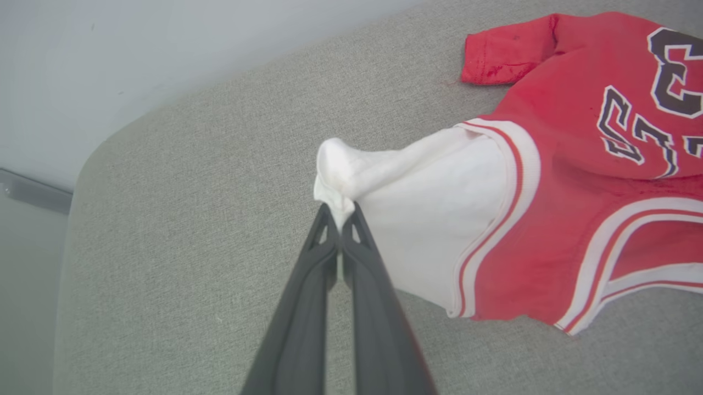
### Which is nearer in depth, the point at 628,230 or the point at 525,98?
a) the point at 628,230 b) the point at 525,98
a

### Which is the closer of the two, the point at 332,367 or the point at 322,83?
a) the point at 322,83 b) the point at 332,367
b

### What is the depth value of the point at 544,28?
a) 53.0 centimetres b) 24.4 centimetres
b

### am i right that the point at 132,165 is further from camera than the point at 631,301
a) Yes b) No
a

